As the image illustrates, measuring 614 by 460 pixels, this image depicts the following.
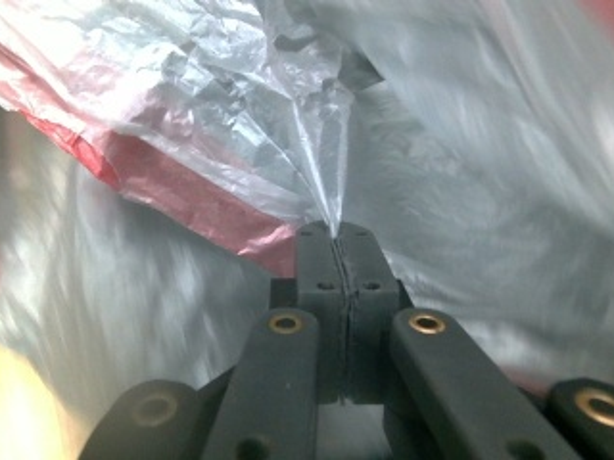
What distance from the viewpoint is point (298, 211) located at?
145 mm

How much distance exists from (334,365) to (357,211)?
11.4 cm

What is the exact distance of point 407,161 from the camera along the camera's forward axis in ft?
0.641

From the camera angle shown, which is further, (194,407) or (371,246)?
(371,246)

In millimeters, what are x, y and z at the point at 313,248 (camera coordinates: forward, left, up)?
(103, -2, -4)

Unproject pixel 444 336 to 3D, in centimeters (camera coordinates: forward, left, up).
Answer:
(6.9, -2.2, -1.7)

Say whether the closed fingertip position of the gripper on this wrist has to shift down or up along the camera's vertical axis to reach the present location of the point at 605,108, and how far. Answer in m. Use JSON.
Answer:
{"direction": "up", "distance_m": 0.057}

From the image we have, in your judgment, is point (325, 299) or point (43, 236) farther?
point (43, 236)

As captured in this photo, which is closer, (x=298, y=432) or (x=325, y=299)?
(x=298, y=432)

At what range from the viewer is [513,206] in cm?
19.0

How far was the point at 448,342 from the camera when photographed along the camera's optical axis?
67 millimetres

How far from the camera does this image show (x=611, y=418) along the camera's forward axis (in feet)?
0.178

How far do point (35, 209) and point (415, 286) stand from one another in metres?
0.205

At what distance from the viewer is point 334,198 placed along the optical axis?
0.428 ft

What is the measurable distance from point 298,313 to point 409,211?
0.427ft

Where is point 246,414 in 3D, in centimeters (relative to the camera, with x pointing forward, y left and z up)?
(5.2, 0.8, -2.3)

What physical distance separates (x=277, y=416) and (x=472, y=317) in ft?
0.506

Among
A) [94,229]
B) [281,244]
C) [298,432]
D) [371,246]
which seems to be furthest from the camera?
[94,229]

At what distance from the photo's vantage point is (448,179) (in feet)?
0.637

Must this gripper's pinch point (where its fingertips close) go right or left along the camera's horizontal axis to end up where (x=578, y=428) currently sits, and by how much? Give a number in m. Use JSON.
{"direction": "right", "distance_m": 0.029}

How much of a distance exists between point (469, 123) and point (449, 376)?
0.508 feet

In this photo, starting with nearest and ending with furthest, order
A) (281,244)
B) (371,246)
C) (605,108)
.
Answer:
(371,246)
(281,244)
(605,108)

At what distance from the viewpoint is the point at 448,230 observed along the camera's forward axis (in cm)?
19.1

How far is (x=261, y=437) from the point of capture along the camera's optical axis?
0.048m

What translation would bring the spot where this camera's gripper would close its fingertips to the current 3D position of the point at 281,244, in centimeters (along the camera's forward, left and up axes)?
(4.3, 1.5, 0.1)

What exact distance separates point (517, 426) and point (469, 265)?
0.146 meters

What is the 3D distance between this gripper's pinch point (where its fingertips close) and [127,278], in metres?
0.140
